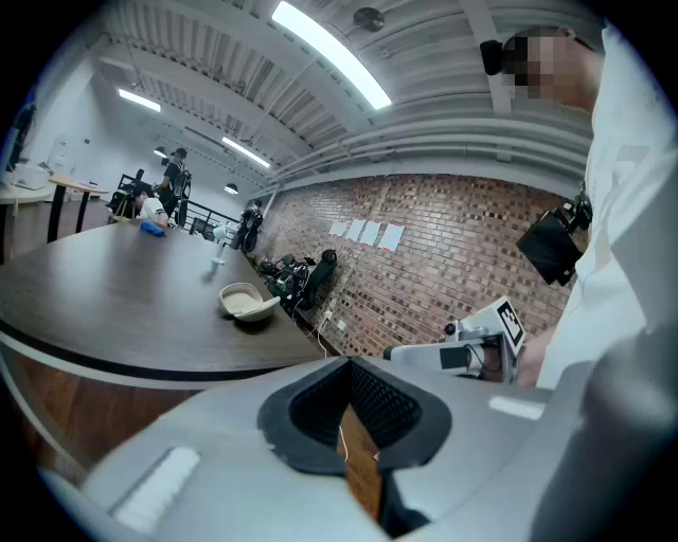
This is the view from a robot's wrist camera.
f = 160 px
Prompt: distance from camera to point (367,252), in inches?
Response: Around 69.3 inches.

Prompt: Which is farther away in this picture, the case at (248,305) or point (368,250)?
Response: Point (368,250).

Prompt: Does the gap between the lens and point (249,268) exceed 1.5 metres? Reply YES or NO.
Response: NO.

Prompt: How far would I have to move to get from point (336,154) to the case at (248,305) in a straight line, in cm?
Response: Around 271.9 centimetres.

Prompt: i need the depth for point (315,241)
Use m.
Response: Around 2.468 metres.

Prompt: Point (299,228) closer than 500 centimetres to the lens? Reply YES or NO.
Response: YES.

